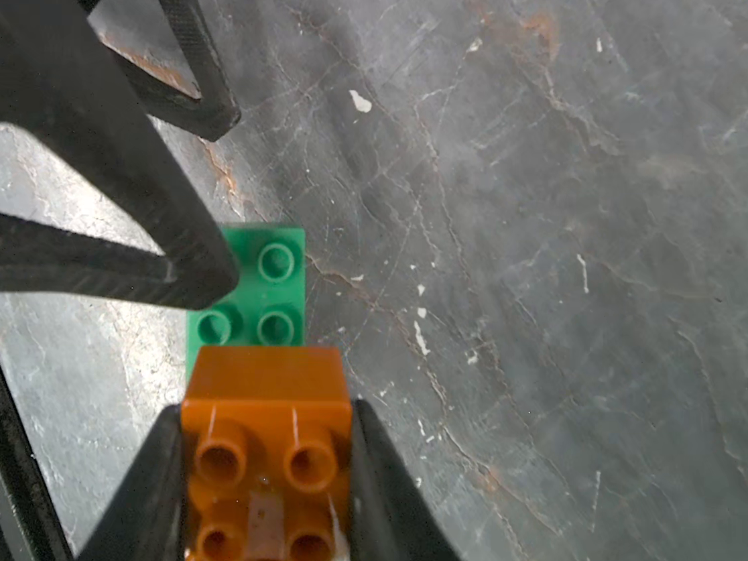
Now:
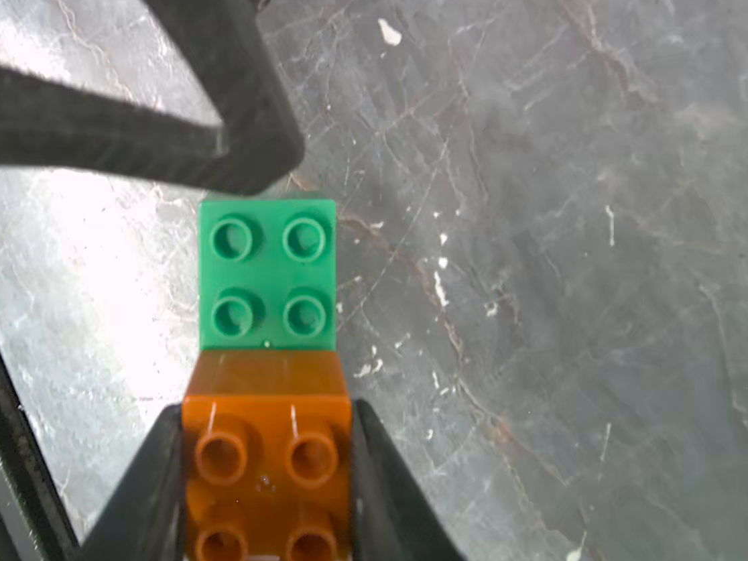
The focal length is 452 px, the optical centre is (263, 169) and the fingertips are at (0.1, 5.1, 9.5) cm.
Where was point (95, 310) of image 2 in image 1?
[100, 363]
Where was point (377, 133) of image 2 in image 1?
[353, 192]
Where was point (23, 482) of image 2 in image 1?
[35, 529]
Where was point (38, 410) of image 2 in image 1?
[48, 459]
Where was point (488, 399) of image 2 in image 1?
[474, 446]
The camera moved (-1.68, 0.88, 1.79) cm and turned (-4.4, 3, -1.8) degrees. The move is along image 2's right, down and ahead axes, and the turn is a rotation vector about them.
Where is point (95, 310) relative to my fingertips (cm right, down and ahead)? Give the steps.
Same point in image 1: (100, 363)
Lens distortion: small
With the camera's turn undone = (100, 363) rotated by (4.4, -3, 1.8) degrees = (72, 321)
Shift in x = 72 - 95 = -23 px
Pixels from centre = 72 - 263 = -191 px
Depth = (focal length × move right - pixels from centre × move ahead) / shift = (452 × (-1.68) - (-191) × 1.79) / (-23) = (-759.36 - (-341.89)) / (-23) = -417.47 / (-23) = 18.2 cm
Right of the camera ≈ -6.7 cm
Down from the camera ≈ 5.3 cm
Offset = (right, down, depth) - fingertips = (-6.7, 5.3, 18.2) - (0.1, 5.1, 9.5) = (-6.8, 0.2, 8.7) cm
Between the fingers? no
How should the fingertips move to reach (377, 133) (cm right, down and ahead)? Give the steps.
Same point in image 1: (353, 192)
Lens distortion: small
With the camera's turn undone = (353, 192) rotated by (4.4, -3, 1.8) degrees = (328, 160)
Shift in x = 328 - 377 = -49 px
Pixels from centre = 328 - 263 = 65 px
Depth = (focal length × move right - pixels from centre × move ahead) / shift = (452 × (-1.68) - 65 × 1.79) / (-49) = (-759.36 - 116.35) / (-49) = -875.71 / (-49) = 17.9 cm
Right of the camera = (x - centre x) × depth / focal length = (377 - 263) × 17.9 / 452 = 4.5 cm
Down from the camera = (y - centre y) × depth / focal length = (133 - 169) × 17.9 / 452 = -1.4 cm
Offset = (right, down, depth) - fingertips = (4.5, -1.4, 17.9) - (0.1, 5.1, 9.5) = (4.4, -6.5, 8.4) cm
Between the fingers? no
